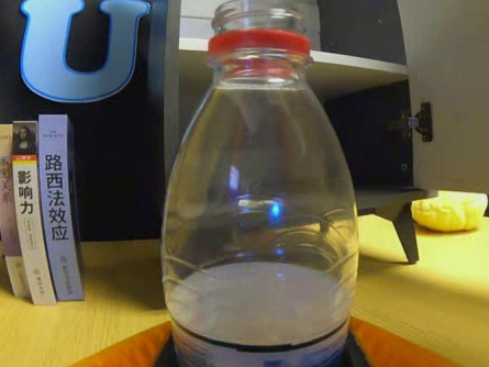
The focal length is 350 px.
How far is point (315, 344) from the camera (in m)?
0.091
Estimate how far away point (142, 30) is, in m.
0.745
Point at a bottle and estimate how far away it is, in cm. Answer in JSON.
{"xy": [262, 203], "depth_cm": 9.2}
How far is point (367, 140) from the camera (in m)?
0.580
